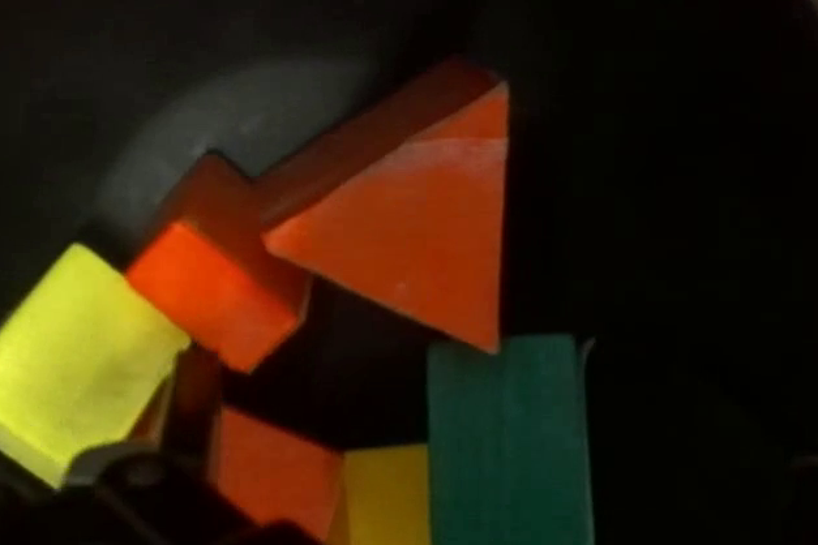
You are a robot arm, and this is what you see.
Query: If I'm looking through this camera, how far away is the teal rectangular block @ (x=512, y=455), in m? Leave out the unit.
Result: 0.165
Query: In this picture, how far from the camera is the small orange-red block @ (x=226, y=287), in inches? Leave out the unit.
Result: 6.4
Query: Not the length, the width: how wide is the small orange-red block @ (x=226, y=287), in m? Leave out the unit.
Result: 0.029
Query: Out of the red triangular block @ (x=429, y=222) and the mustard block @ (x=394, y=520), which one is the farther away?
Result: mustard block
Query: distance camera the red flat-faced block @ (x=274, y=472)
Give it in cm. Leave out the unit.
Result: 17.8
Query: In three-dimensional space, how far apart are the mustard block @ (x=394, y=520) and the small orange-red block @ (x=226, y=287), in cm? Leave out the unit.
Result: 6.1
